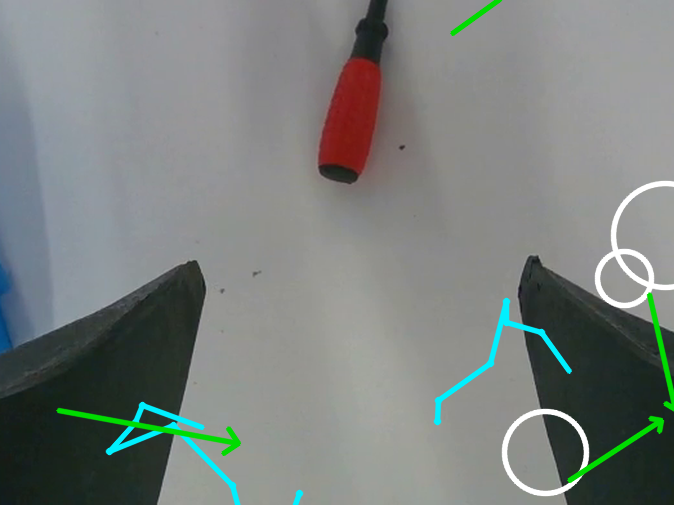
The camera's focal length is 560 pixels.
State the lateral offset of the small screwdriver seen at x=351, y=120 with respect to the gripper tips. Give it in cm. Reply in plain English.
0.5cm to the left, approximately.
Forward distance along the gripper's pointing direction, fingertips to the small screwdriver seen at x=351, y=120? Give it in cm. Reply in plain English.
Something like 10.6cm.
